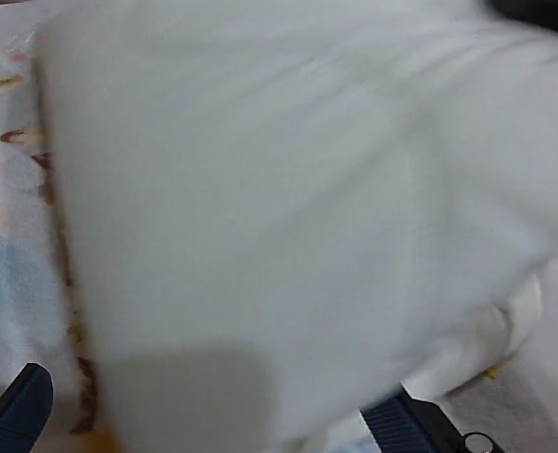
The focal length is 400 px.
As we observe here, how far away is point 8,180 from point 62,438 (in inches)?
6.80

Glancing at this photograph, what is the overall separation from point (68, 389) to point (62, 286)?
58mm

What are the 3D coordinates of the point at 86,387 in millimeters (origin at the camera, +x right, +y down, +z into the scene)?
(-83, 71, 154)

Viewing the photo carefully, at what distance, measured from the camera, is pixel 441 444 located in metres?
0.075

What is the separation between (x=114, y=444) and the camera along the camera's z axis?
14.0 centimetres

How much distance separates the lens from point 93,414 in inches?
5.76

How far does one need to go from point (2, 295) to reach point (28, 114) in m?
0.166

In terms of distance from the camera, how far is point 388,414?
0.315 feet

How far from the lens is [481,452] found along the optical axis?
0.069 metres

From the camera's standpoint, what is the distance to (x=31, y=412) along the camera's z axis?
0.081m

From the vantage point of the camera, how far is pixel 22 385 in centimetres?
8.1

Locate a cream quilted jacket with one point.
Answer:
[301,190]

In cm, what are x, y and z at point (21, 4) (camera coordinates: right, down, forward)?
(-28.9, -27.6, 35.9)

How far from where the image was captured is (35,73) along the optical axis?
279mm
